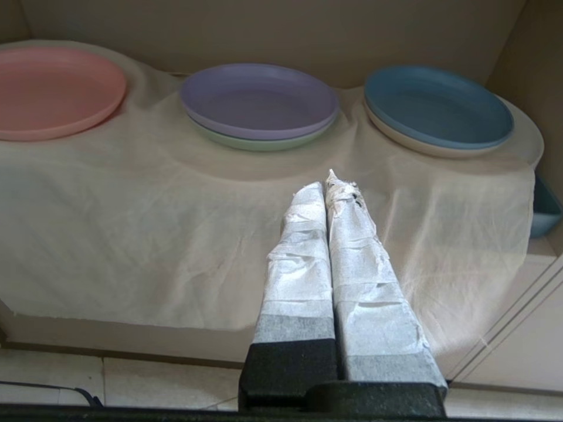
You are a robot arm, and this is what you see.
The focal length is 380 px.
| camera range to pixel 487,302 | 495 millimeters |
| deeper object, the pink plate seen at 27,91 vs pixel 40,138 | The pink plate seen at 27,91 |
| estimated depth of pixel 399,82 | 536 millimeters |
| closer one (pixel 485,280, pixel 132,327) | Pixel 485,280 |
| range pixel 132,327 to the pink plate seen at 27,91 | 384 millimeters |
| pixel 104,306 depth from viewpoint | 554 millimeters |
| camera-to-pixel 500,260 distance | 452 millimeters |
